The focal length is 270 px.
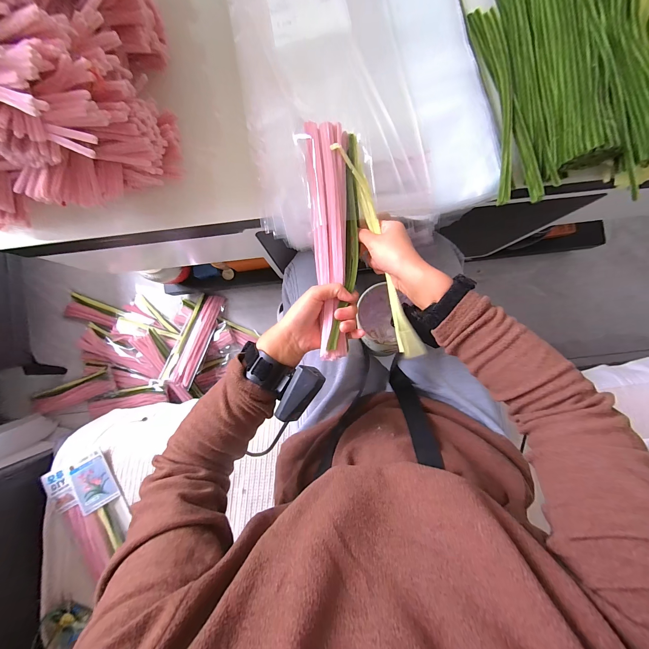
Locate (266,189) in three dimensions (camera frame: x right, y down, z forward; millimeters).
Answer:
(-80, -186, 378)

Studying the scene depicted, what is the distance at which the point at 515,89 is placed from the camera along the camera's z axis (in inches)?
14.80

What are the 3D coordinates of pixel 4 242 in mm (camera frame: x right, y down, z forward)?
(-471, -122, 404)

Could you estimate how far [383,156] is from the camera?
1.238 ft

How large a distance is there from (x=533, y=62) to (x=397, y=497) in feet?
1.878

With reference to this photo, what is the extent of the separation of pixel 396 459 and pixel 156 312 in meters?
0.889

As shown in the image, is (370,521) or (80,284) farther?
(80,284)

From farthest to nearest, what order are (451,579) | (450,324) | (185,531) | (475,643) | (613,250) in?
(613,250) → (450,324) → (185,531) → (451,579) → (475,643)

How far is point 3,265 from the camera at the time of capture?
746 millimetres

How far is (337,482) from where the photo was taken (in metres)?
0.284

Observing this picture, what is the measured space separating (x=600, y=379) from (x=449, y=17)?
2.404ft

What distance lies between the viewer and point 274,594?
19.8cm

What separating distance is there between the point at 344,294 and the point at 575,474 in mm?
264

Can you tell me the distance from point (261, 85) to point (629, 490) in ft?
1.921

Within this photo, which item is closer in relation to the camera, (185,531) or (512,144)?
(185,531)

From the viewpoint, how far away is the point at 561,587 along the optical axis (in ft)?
0.591

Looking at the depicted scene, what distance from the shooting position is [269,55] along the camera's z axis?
1.262ft

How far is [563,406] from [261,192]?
1.387 feet

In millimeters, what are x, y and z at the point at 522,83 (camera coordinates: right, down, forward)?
(271, -329, 374)

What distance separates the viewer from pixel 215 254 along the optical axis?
95.6 centimetres

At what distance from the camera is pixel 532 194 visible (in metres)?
0.355

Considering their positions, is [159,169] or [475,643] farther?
[159,169]

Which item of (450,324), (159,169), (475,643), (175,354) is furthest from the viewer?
(175,354)
